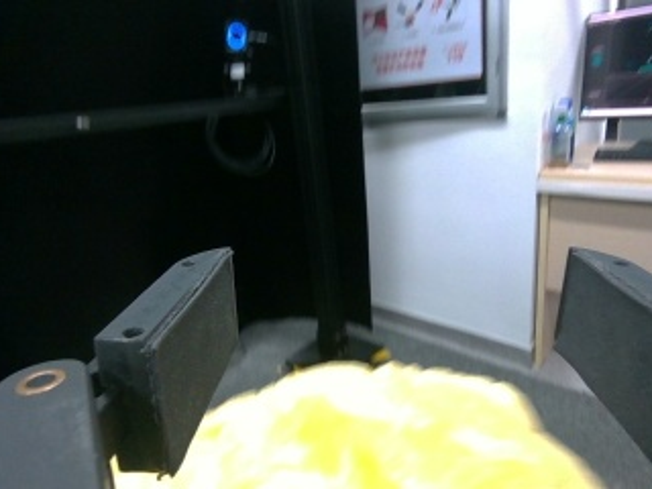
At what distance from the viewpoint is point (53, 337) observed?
3.976 feet

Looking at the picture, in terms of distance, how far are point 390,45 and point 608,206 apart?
89.4 centimetres

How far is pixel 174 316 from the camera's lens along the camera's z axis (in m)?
0.075

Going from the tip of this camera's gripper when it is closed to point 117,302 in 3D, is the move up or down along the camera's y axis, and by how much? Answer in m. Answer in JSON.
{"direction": "down", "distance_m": 0.160}

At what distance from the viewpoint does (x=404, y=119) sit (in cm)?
162.2

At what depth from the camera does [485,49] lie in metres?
1.322

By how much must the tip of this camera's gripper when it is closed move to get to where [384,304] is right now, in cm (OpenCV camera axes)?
(25.3, 26.8, 191.0)

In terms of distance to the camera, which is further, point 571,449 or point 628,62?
point 628,62

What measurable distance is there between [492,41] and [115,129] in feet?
3.606

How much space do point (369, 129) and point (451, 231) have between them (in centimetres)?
51.6

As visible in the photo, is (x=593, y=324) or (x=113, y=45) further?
(x=113, y=45)

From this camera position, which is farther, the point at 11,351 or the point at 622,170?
the point at 622,170

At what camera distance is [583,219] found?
1322mm

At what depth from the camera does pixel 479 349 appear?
1712 mm

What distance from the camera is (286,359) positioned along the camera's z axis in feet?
5.899

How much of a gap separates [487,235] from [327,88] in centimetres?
75.5

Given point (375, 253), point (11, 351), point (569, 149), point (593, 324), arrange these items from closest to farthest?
1. point (593, 324)
2. point (11, 351)
3. point (569, 149)
4. point (375, 253)

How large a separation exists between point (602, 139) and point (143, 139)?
1923 millimetres

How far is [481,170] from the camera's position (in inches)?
58.13

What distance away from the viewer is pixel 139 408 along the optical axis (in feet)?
0.232

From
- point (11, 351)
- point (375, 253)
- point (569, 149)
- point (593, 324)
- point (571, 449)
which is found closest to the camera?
point (593, 324)

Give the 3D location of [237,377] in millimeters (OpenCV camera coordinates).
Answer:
(-338, 515, 1731)

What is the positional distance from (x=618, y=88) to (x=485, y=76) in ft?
1.755

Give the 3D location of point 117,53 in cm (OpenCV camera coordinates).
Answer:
(-54.0, -49.5, 118.6)

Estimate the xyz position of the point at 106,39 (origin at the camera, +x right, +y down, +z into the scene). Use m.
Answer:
(-0.555, -0.522, 1.163)

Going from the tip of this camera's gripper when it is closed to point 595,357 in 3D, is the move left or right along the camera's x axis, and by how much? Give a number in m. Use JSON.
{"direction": "right", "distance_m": 0.039}

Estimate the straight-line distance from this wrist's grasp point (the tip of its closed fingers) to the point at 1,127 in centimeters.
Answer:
117.8
